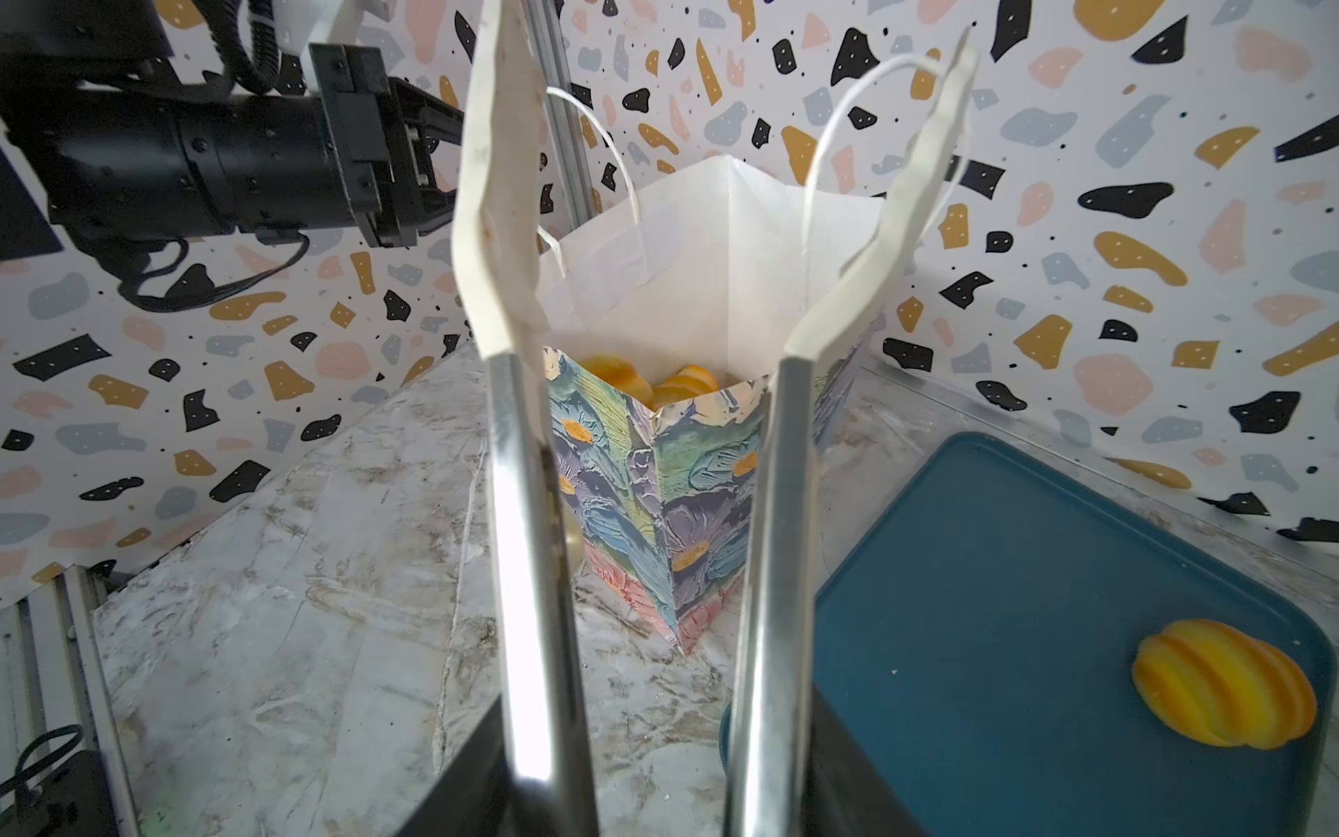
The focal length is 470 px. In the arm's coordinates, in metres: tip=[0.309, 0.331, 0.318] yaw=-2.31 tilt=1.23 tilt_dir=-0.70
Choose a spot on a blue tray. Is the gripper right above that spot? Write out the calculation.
Blue tray: pixel (1001, 591)
Going straight down, the gripper lands at: (702, 825)
Gap right in the picture ≈ 0.249 m
Gap up in the picture ≈ 0.131 m
Picture right, in the arm's axes = (cos(yaw), sin(yaw)) = (cos(-2.31), sin(-2.31)) = (-0.674, -0.739)
Picture up, in the arm's axes = (-sin(yaw), cos(yaw)) = (0.739, -0.674)
Move = gap right × picture right + gap up × picture up = 0.249 × (-0.674, -0.739) + 0.131 × (0.739, -0.674) = (-0.071, -0.272) m
Goal = tip + move = (0.309, 0.331) + (-0.071, -0.272) = (0.238, 0.059) m
Distance to move = √((-0.071)² + (-0.272)²) = 0.281 m
Lined up (within 0.02 m)? 0.281 ≥ 0.02, so no
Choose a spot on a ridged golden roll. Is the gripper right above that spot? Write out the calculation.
Ridged golden roll: pixel (1201, 660)
Going straight down, the gripper lands at: (702, 825)
Gap right in the picture ≈ 0.326 m
Gap up in the picture ≈ 0.067 m
Picture right, in the arm's axes = (cos(yaw), sin(yaw)) = (cos(-2.31), sin(-2.31)) = (-0.674, -0.739)
Picture up, in the arm's axes = (-sin(yaw), cos(yaw)) = (0.739, -0.674)
Move = gap right × picture right + gap up × picture up = 0.326 × (-0.674, -0.739) + 0.067 × (0.739, -0.674) = (-0.170, -0.286) m
Goal = tip + move = (0.309, 0.331) + (-0.170, -0.286) = (0.139, 0.045) m
Distance to move = √((-0.170)² + (-0.286)²) = 0.333 m
Lined up (within 0.02 m)? 0.333 ≥ 0.02, so no
